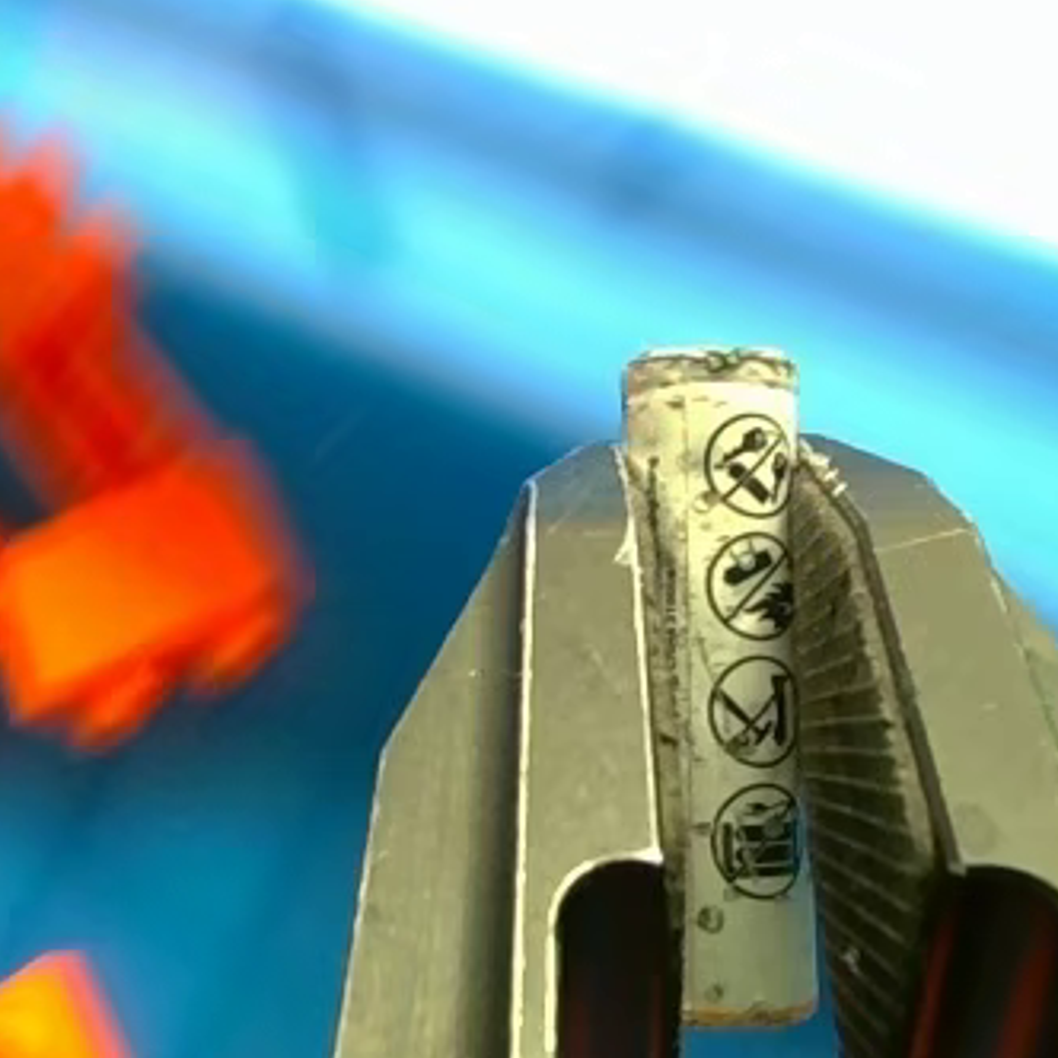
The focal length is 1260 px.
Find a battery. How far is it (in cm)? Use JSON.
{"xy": [728, 693], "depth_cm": 8.8}
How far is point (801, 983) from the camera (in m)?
0.08
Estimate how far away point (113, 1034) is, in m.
0.15
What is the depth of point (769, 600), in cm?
8.9
